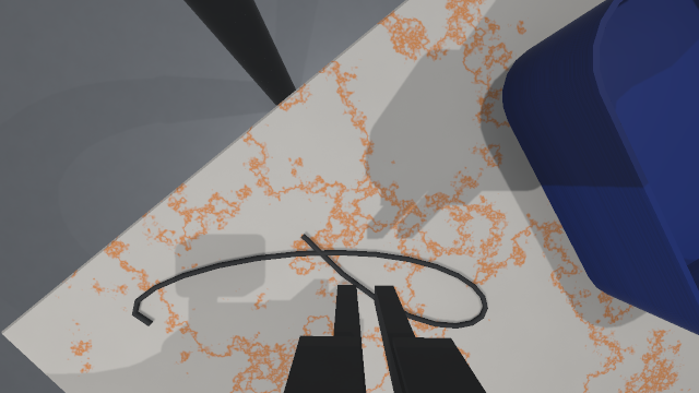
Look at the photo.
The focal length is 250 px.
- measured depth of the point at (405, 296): 18.0 cm
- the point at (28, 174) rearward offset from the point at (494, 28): 70.6 cm
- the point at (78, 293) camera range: 16.7 cm
